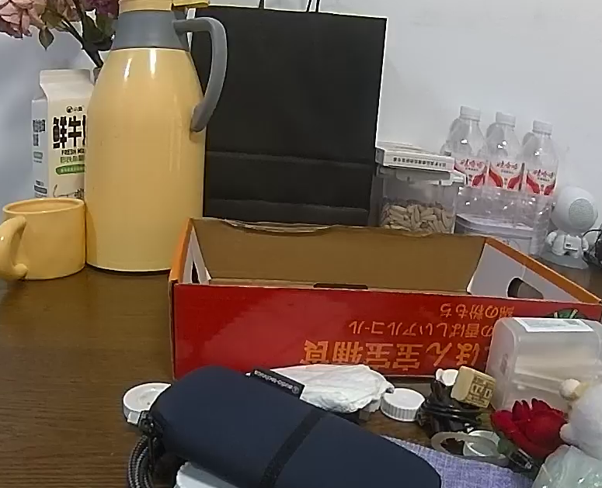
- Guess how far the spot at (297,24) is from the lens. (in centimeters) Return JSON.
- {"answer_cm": 73.2}
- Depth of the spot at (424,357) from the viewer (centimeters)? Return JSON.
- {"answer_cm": 40.0}
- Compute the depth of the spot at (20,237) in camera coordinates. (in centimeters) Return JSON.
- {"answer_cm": 56.8}
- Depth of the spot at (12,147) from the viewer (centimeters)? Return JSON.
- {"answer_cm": 82.2}
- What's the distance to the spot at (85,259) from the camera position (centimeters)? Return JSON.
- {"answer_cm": 63.4}
